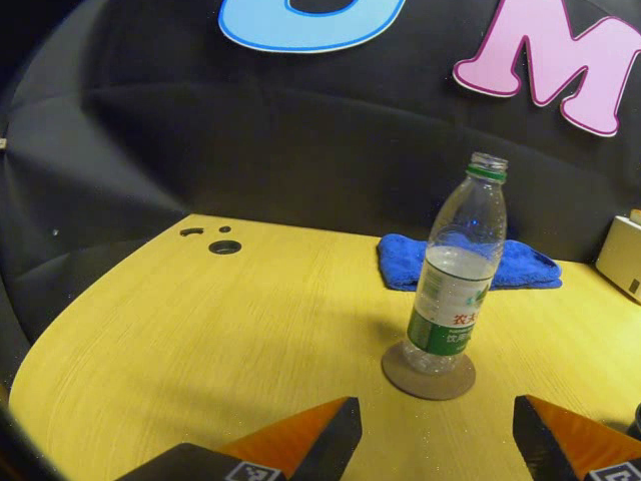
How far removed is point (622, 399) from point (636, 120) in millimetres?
614

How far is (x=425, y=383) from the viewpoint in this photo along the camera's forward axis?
0.27 m

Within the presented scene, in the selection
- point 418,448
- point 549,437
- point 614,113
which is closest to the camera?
point 549,437

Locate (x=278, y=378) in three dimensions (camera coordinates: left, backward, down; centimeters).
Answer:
(5.0, -28.8, 14.8)

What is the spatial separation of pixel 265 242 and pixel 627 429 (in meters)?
0.60

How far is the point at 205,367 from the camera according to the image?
0.967ft

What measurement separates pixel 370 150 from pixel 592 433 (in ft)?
1.80

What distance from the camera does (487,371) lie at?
0.28 m

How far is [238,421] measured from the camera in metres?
0.23

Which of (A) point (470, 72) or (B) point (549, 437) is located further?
(A) point (470, 72)

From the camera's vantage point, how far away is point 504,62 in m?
0.39

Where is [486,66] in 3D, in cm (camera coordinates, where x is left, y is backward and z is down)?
(-24.0, -40.5, -33.6)

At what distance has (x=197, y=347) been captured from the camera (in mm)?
321

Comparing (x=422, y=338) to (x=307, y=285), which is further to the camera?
(x=307, y=285)

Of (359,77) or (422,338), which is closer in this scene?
(422,338)

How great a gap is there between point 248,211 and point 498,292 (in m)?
0.50

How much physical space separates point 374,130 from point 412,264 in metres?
0.27

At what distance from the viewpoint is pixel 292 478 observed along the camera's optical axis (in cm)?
7.6

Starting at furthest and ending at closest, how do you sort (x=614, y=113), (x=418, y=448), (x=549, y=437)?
(x=614, y=113) > (x=418, y=448) > (x=549, y=437)

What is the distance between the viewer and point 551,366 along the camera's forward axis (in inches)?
10.91

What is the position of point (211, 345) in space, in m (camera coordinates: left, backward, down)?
(0.129, -0.327, 0.124)

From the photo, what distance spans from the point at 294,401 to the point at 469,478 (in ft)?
0.55

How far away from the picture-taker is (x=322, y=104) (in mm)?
516
